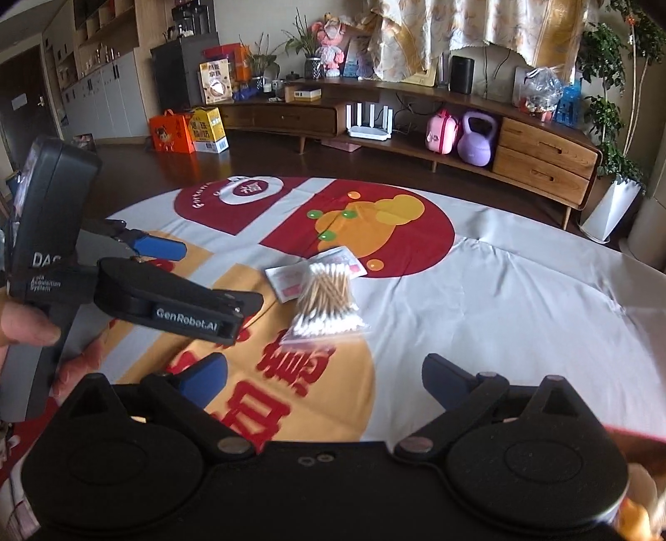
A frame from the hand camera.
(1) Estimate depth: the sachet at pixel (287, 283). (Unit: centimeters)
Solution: Approximately 31.7 centimeters.
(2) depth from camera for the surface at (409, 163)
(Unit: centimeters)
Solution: Approximately 165.1 centimeters.
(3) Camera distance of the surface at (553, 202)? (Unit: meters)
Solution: Approximately 1.290 meters.
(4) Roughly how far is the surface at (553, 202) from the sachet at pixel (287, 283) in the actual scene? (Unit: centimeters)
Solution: Approximately 164.2 centimeters.
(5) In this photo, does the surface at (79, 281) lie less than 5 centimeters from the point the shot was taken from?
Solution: No.
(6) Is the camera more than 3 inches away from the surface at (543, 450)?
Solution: No.
